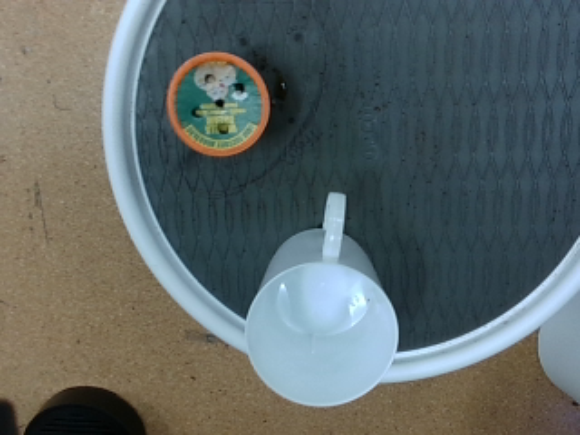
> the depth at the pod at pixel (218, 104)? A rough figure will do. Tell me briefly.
About 0.28 metres from the camera.
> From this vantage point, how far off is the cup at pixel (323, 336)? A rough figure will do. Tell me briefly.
0.33 metres.
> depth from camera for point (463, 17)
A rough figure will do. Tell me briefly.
It's about 0.30 metres away.
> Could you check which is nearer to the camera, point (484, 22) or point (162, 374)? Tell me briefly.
That's point (484, 22).
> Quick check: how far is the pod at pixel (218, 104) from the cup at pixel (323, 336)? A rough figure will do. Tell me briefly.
It comes to 0.15 metres.
